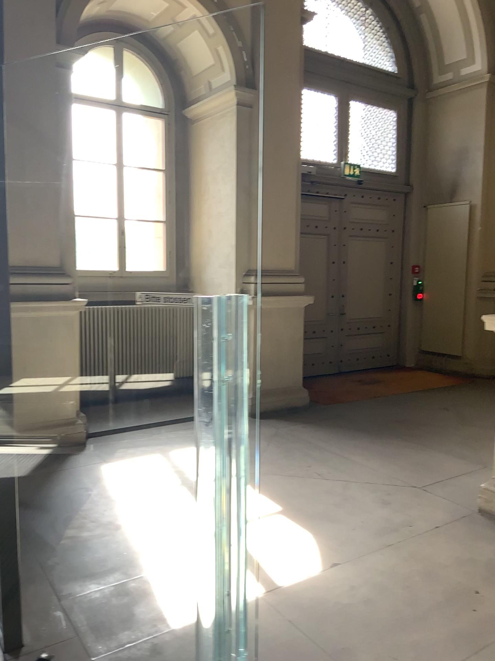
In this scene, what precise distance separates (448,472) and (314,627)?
2285 millimetres

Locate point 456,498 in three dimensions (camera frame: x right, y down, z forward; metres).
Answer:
(1.48, 1.23, 3.87)

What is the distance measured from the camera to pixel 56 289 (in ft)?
15.4

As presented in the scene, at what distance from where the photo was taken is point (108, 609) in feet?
8.43

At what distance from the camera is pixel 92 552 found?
10.1ft

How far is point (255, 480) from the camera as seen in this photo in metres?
4.12

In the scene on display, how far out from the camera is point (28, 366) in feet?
15.5

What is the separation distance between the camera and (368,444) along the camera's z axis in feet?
16.4

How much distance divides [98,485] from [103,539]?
0.77 meters

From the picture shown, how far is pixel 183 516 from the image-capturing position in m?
3.53

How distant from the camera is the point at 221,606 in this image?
160cm

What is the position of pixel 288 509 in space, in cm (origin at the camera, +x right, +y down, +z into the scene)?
(28, 123, 366)

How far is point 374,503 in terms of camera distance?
3764 millimetres

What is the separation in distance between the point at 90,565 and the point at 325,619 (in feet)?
4.18

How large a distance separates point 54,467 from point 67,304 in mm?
1370

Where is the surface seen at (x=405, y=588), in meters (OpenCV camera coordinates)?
(0.80, 1.33, 2.76)
